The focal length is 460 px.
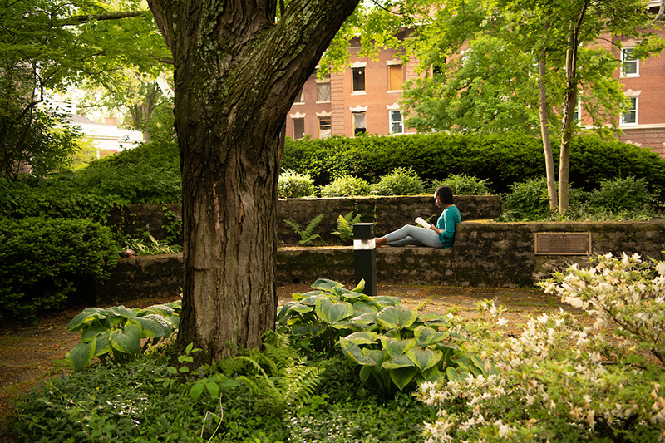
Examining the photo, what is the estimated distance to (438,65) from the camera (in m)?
16.3

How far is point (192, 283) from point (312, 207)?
571 cm

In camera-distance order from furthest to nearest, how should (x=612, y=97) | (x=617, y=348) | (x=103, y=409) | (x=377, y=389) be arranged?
(x=612, y=97)
(x=377, y=389)
(x=103, y=409)
(x=617, y=348)

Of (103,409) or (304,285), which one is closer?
(103,409)

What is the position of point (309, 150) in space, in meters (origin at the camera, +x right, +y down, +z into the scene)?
(-0.60, -1.88, 12.09)

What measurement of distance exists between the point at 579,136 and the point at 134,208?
947cm

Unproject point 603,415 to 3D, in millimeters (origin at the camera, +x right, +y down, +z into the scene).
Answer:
(1043, 746, 1771)

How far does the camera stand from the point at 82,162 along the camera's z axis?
51.9ft

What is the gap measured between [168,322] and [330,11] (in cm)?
243

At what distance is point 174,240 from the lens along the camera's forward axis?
814cm

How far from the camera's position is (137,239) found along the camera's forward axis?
7.67 m

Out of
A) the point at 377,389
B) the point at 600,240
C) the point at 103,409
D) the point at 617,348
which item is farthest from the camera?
the point at 600,240

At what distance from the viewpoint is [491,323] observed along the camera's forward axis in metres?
2.21

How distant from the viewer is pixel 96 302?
21.7ft

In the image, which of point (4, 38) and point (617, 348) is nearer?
point (617, 348)

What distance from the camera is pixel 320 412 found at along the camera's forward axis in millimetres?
2754

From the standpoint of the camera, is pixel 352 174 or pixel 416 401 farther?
pixel 352 174

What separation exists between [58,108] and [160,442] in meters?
8.09

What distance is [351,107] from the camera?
31594mm

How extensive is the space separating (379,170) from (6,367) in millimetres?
8588

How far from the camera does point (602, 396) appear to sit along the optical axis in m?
1.63

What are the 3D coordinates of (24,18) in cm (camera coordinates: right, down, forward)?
(-440, -290, 657)

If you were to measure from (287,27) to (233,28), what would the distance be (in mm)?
436
